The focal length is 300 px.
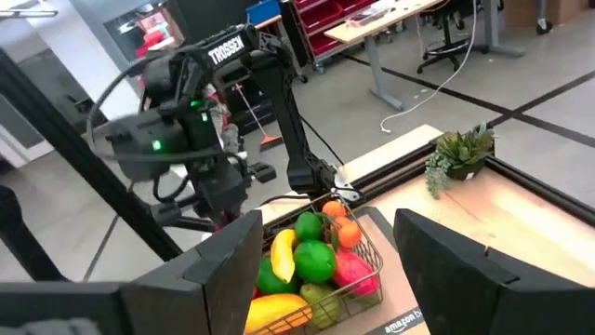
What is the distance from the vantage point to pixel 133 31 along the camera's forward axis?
14.123 feet

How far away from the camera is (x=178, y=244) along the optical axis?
67.5cm

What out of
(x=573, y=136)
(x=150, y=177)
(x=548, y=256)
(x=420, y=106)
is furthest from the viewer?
(x=420, y=106)

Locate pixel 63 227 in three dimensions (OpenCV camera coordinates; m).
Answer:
(-2.625, 0.648, 3.326)

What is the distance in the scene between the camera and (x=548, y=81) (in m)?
2.184

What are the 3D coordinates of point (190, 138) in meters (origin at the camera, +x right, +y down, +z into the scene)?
(-0.139, -0.040, 0.385)

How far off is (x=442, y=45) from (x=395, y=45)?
0.963 metres

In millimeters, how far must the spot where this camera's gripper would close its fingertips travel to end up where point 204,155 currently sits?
314

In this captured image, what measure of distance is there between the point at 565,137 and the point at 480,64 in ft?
4.294

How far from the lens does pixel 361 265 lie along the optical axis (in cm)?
49.7

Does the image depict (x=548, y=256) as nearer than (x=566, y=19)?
Yes

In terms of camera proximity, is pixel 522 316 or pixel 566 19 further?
pixel 566 19

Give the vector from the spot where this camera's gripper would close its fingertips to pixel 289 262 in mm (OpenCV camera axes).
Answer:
(-24, 126, 358)

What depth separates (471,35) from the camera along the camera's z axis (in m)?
2.956

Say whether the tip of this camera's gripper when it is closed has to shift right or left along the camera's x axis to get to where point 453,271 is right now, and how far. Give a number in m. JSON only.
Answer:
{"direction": "right", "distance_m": 0.026}

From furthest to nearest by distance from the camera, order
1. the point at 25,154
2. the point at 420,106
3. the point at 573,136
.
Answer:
the point at 25,154 > the point at 420,106 > the point at 573,136

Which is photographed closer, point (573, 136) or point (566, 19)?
point (573, 136)

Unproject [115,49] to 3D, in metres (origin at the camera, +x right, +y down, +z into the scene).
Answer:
(-2.695, -1.763, 4.393)

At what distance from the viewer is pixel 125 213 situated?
0.580m

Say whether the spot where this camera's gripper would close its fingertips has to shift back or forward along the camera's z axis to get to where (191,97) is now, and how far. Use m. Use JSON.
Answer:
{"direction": "forward", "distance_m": 0.260}

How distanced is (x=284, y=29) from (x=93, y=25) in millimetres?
2718

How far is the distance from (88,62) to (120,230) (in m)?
3.007

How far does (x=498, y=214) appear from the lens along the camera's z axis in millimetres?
565

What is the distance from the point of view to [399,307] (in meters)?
0.501

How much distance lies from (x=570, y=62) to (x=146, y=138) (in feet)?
9.971

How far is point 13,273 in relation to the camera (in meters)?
2.656

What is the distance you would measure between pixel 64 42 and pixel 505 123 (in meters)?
5.460
